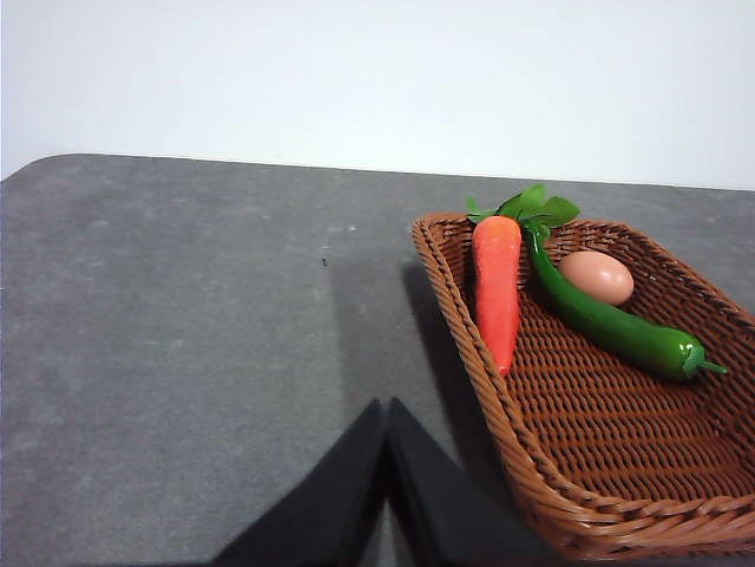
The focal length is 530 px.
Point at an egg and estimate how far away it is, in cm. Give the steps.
Pixel: (598, 275)
Edges: (565, 256), (631, 293)
Apparent span = √((631 - 565)² + (293 - 256)²) = 76 px
Real span ≈ 5.7 cm
Depth = focal length · real span / apparent span = 530 · 5.7 / 76 = 39.8 cm
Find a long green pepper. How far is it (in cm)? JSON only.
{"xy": [608, 325], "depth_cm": 37.1}
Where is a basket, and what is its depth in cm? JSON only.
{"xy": [472, 356], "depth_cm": 27.4}
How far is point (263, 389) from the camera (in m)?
0.327
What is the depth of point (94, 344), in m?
0.349
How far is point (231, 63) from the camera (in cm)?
63.9
